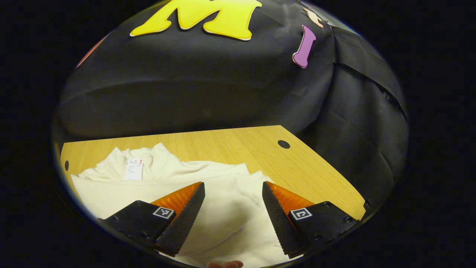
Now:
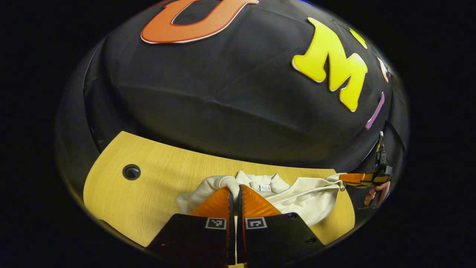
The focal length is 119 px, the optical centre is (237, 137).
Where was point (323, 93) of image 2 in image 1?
[173, 35]
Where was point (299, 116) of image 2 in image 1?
[151, 67]
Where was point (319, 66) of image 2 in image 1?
[162, 20]
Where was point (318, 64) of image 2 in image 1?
[161, 20]
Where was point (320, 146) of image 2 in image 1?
[215, 92]
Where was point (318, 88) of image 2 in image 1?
[163, 34]
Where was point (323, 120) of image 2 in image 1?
[189, 58]
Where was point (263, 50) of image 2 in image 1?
out of view
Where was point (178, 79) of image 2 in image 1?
out of view
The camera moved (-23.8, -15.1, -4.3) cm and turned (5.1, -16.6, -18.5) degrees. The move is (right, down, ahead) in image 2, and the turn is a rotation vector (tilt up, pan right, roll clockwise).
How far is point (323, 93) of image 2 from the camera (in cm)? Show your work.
Match in image 1: (173, 35)
Lens distortion: too large to triangulate
Depth ≈ 23.2 cm
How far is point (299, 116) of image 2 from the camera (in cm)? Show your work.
Match in image 1: (151, 67)
Lens distortion: too large to triangulate
Depth ≈ 27.7 cm
